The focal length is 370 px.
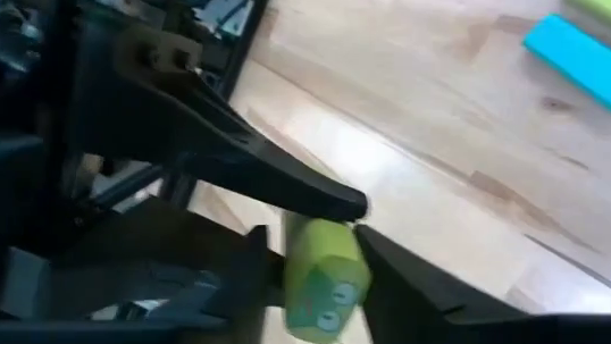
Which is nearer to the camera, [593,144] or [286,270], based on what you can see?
[286,270]

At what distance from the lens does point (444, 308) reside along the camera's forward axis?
62mm

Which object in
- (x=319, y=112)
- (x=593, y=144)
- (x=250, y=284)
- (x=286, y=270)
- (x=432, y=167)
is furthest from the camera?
(x=319, y=112)

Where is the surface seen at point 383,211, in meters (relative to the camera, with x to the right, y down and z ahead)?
(0.069, 0.036, 0.335)

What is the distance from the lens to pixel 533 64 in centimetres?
26.7

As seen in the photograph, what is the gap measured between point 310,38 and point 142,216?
35.4 cm

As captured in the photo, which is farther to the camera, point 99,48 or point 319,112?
point 319,112

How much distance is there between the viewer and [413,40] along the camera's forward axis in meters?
0.335

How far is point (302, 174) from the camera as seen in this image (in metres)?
0.107

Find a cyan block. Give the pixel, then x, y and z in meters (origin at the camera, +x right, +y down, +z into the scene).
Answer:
(587, 58), at (0.171, -0.069, 0.234)

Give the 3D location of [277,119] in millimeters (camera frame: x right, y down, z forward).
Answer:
(-34, -64, 452)

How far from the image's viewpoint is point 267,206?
44.7cm

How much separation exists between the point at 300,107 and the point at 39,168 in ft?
1.145

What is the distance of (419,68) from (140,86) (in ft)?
0.944

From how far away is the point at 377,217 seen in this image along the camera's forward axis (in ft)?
1.110

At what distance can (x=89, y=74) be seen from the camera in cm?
8.0

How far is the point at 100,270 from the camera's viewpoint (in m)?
0.097
